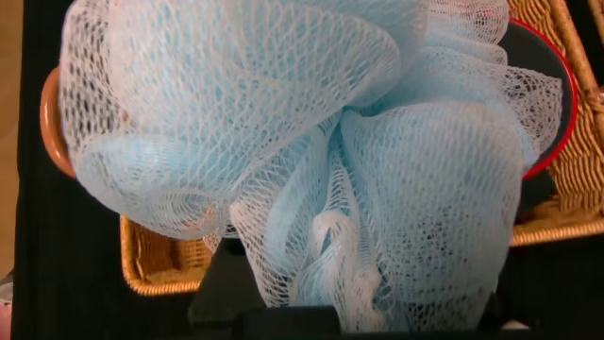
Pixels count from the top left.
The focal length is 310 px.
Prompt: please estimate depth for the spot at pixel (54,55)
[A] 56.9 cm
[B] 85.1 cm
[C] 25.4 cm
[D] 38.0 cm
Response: D

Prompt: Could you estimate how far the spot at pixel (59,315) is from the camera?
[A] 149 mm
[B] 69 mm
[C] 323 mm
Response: C

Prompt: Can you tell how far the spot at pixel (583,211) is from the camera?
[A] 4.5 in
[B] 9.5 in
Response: B

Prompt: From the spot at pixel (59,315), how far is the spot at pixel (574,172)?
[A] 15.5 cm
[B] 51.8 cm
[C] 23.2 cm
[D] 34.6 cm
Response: B

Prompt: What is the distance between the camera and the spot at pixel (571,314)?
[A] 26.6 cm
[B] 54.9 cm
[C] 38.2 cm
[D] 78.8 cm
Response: A

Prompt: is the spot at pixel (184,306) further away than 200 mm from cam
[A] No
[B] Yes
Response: B

